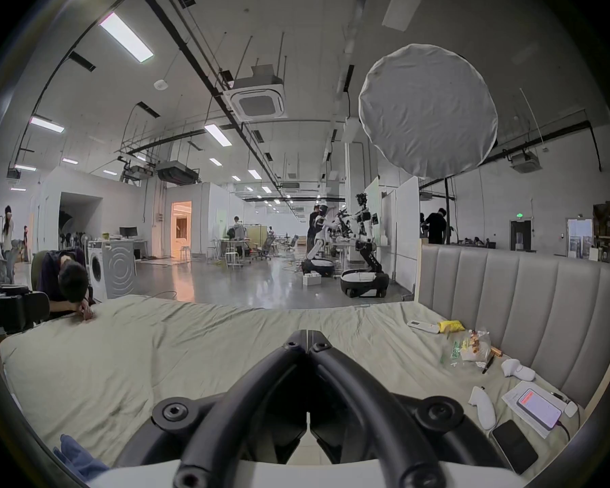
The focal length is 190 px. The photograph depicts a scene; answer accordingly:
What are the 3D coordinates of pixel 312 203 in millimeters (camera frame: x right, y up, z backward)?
(274, 1585, -7381)

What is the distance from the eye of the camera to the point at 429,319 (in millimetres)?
749

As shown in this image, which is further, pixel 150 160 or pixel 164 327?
pixel 150 160

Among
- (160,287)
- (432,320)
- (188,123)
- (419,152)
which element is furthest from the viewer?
(188,123)

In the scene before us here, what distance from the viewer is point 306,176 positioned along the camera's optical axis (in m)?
7.740

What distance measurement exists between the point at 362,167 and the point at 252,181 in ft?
14.484

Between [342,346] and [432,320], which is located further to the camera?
[432,320]

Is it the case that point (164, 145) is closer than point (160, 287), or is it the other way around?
point (160, 287)

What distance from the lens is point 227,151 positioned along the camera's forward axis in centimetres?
650.6

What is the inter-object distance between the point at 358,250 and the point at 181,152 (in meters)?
7.264

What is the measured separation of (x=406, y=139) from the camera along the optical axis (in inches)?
37.12

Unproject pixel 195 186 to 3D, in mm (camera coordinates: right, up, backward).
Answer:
(-4283, 2284, -6587)

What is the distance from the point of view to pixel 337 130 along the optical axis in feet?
19.592

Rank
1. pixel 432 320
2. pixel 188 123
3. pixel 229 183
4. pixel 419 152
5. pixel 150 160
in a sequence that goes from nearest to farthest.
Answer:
pixel 432 320
pixel 419 152
pixel 188 123
pixel 150 160
pixel 229 183

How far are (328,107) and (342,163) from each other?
7.891 feet

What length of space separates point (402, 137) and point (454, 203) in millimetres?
8039

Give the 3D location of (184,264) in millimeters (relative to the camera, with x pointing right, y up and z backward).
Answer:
(-3822, -618, -5329)

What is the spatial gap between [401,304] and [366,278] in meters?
1.604

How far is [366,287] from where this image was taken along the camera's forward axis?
8.341ft

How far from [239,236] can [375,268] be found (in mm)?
4797

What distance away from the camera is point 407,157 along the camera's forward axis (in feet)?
3.339

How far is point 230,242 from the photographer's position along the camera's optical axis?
19.250 ft

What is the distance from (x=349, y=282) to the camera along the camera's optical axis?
8.611ft
